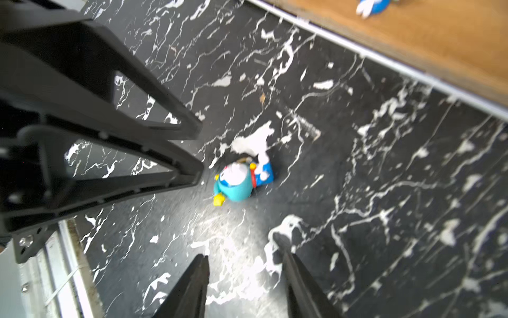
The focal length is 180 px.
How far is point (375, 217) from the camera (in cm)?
11.9
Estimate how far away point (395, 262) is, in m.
0.111
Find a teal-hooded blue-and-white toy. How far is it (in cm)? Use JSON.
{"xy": [244, 175], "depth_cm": 13.5}
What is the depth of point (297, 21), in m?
0.170
